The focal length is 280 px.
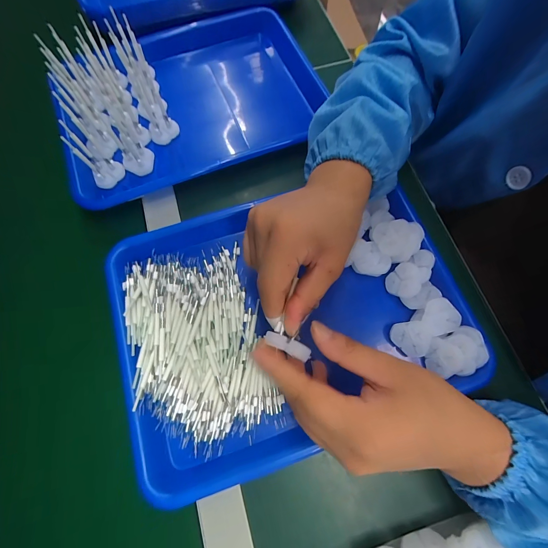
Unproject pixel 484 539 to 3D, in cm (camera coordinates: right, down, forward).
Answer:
(16.5, 20.9, 22.2)

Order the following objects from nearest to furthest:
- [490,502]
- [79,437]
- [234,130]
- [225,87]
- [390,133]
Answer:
[490,502]
[390,133]
[234,130]
[225,87]
[79,437]

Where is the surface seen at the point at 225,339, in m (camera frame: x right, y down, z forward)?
(-0.047, 0.063, 0.274)

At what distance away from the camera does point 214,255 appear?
12.36 inches

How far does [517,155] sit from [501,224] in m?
0.073

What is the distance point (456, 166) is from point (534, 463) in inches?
10.31

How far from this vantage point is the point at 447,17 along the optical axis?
0.849 feet

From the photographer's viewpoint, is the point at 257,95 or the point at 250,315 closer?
the point at 250,315

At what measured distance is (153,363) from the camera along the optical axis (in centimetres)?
25.9

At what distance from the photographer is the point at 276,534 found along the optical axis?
255mm

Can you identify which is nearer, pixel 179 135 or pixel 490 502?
pixel 490 502

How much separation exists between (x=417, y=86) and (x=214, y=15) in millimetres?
332

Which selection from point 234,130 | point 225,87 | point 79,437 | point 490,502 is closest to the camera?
point 490,502

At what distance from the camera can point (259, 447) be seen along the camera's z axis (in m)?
0.254

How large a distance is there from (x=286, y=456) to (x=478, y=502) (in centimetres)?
14.1

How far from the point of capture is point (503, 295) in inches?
11.93

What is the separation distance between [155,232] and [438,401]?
292mm

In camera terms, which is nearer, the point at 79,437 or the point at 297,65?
the point at 297,65

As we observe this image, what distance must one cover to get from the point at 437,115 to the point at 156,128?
1.077ft

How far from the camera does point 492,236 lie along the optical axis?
0.298 m

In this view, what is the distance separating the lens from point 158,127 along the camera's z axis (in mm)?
358

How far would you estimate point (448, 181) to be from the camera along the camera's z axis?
1.039ft

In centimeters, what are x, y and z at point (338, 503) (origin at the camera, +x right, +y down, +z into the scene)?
(6.1, 21.8, 26.8)
